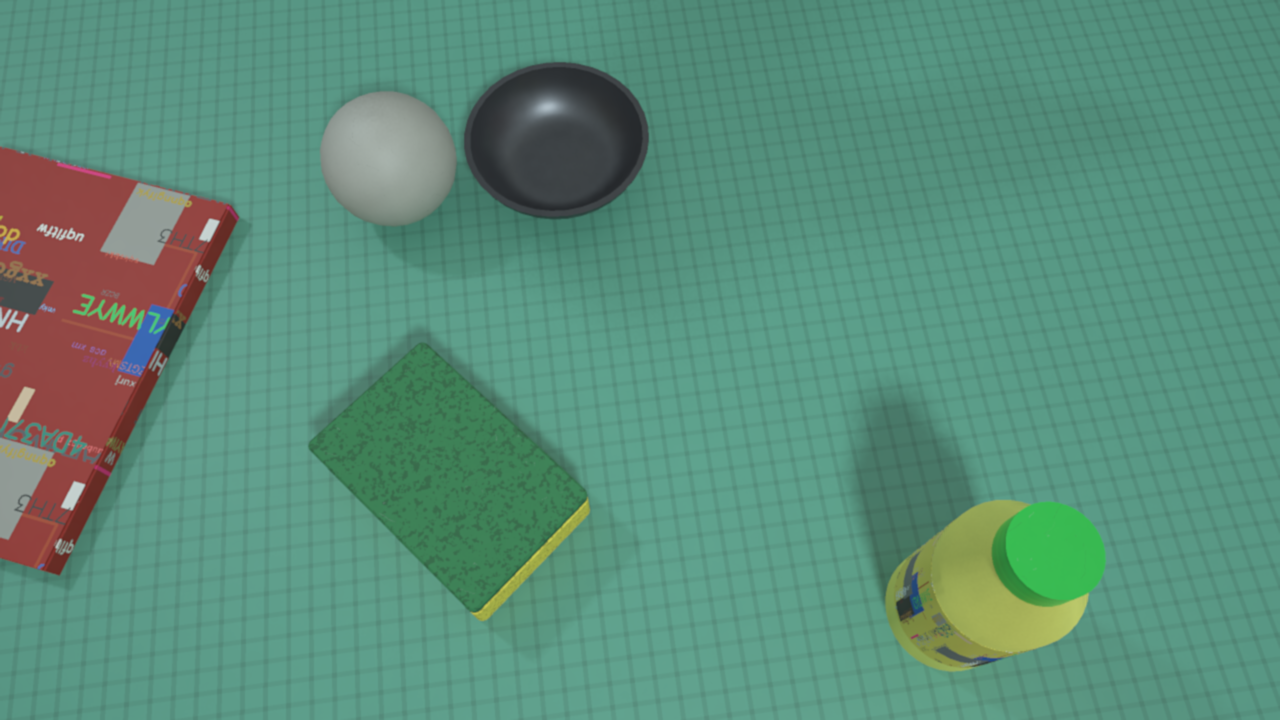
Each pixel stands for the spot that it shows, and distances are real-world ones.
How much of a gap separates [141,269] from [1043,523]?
0.392 meters

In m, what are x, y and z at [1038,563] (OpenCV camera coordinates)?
(0.120, 0.061, 0.297)

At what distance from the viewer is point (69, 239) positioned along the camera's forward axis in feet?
1.494

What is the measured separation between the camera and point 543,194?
47.5cm

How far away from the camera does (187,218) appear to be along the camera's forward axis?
0.460m

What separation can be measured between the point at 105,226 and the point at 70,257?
2.1 centimetres

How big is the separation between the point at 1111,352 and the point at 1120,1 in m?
0.209

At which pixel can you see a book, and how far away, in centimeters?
(85,332), 43.7 centimeters

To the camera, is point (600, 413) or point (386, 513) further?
point (600, 413)

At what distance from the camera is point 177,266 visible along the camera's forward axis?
0.450m

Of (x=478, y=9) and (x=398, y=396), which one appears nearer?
(x=398, y=396)

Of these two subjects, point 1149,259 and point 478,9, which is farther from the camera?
point 478,9

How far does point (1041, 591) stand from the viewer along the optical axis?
0.294 m

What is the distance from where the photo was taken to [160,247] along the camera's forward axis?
17.87 inches

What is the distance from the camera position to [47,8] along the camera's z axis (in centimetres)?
52.3

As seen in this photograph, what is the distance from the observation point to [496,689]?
391mm

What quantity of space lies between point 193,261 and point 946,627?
1.172 ft

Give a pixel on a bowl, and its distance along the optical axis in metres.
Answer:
(556,140), 0.487 metres

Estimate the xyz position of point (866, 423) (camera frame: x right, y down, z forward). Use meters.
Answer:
(0.100, 0.028, 0.435)
